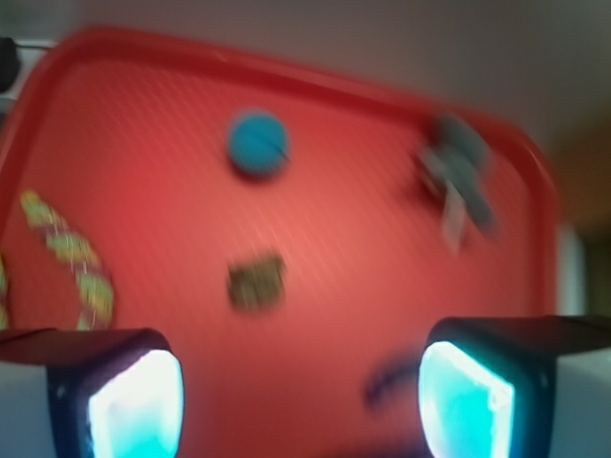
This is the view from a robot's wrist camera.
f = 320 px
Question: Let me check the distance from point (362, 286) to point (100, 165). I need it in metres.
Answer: 0.201

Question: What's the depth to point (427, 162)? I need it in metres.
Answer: 0.231

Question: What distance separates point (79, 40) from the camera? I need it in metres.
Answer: 0.216

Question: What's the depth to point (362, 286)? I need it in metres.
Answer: 0.228

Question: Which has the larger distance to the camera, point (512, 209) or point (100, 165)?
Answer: point (512, 209)

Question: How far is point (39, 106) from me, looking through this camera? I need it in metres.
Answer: 0.207

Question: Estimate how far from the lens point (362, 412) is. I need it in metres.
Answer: 0.210

